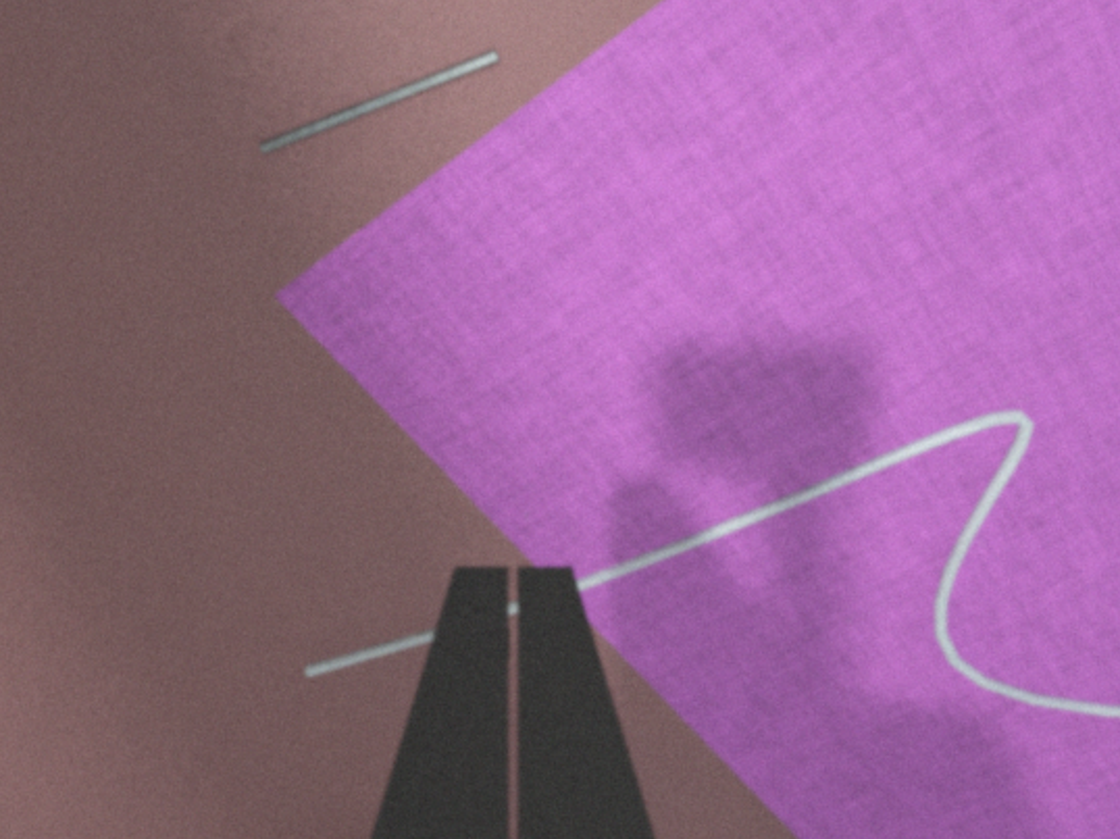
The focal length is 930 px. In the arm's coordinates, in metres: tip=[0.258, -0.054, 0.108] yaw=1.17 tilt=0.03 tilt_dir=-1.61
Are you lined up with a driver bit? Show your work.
Driver bit: pixel (379, 100)
Where the gripper would land: (533, 155)
Gap right in the image: about -0.040 m
Gap up in the image: about 0.016 m
Image right, in the arm's axes = (cos(yaw), sin(yaw)) = (cos(1.17), sin(1.17)) = (0.390, 0.921)
Image up, in the arm's axes = (-sin(yaw), cos(yaw)) = (-0.921, 0.390)
Move = gap right * image right + gap up * image up = -0.040 * (0.390, 0.921) + 0.016 * (-0.921, 0.390) = (-0.030, -0.031) m
New position = tip + move = (0.258, -0.054) + (-0.030, -0.031) = (0.228, -0.085) m
Length of the move = sqrt((-0.030)^2 + (-0.031)^2) = 0.043 m
Lined up (within 0.02 m)? 0.043 >= 0.02, so no
